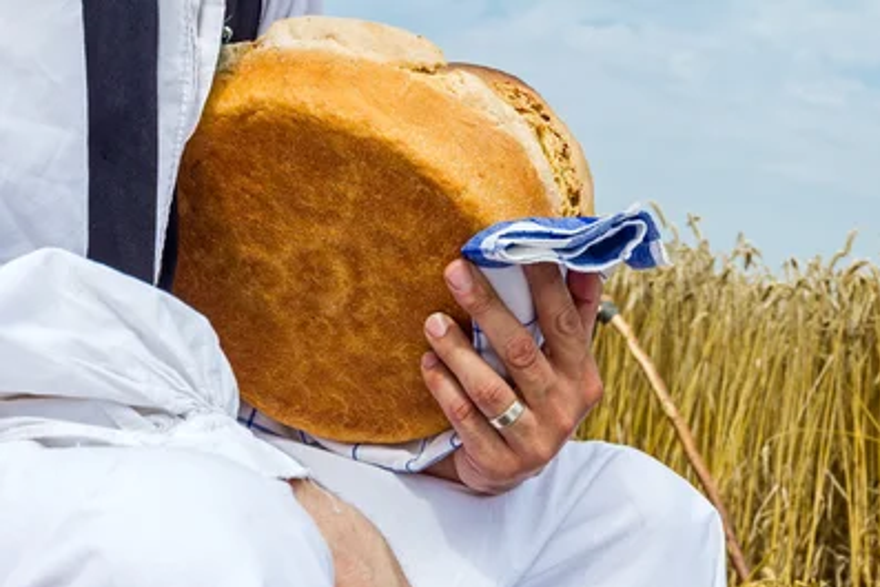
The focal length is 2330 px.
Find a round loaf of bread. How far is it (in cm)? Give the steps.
Location: (353, 215)
Opposite edges: (260, 406), (433, 47)
Size in the image = √((433 − 260)² + (406 − 47)²) = 399 px
Real size ≈ 22.5 cm
Depth = focal length × real size ÷ size in the image = 2330 × 22.5 ÷ 399 = 131.4 cm
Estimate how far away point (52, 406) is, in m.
1.096
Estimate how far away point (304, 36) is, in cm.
132.6
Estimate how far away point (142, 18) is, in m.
1.211
